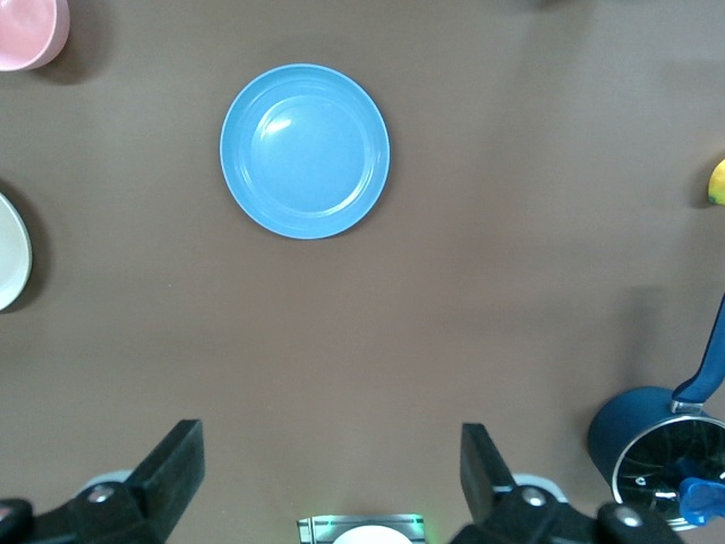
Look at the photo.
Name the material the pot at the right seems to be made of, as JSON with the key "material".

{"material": "metal"}

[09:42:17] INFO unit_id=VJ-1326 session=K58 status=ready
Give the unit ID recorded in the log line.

The unit ID is VJ-1326.

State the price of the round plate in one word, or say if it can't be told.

Unknown

Distance of the dark pot at x=662, y=447 from camera < 10 in? (Y/N)

N

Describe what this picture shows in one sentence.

A robot gripper's dark fingers reach over a grayish-brown surface holding a round blue plate, a blue pot lying on its side, and a partly visible pink dish, white dish and yellow object.

